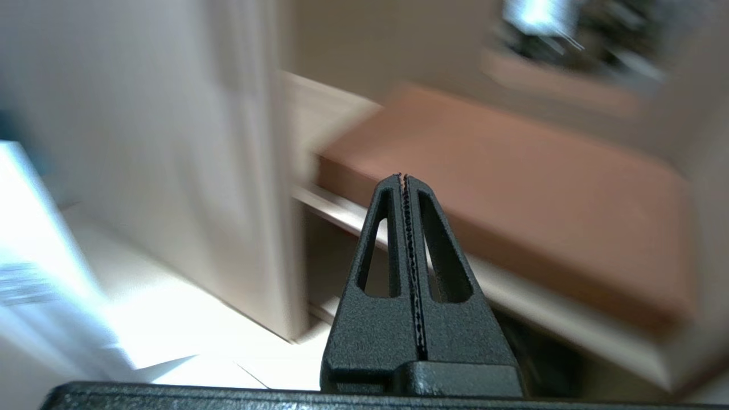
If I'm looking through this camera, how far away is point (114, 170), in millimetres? Close to 938 mm.
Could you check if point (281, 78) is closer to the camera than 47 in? yes
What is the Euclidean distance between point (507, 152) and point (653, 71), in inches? Approximately 12.6 in.
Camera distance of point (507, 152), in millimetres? 773 mm, roughly.
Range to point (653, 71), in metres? Depth: 0.724 m.
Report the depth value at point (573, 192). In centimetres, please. Estimated at 68.2 cm.
